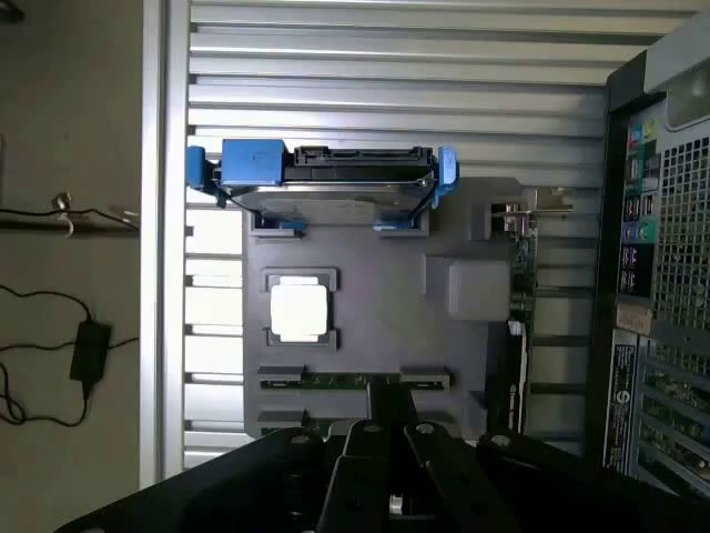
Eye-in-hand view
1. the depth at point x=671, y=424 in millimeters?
~288 mm
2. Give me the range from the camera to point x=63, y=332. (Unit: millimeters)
~1235 mm
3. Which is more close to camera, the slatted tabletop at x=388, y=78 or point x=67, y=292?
the slatted tabletop at x=388, y=78
